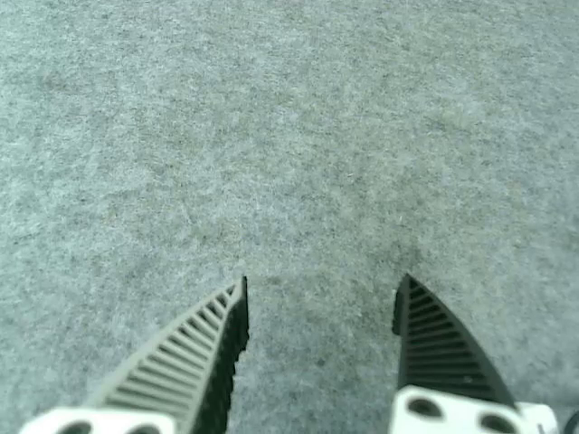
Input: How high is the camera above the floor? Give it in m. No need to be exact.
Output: approx. 0.18 m
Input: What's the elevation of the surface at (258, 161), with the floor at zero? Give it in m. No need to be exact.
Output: approx. 0.00 m
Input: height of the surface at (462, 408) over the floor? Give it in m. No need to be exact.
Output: approx. 0.10 m
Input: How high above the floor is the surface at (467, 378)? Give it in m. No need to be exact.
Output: approx. 0.10 m
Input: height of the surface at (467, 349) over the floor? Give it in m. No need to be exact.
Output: approx. 0.09 m
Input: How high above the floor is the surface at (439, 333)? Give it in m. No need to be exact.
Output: approx. 0.08 m
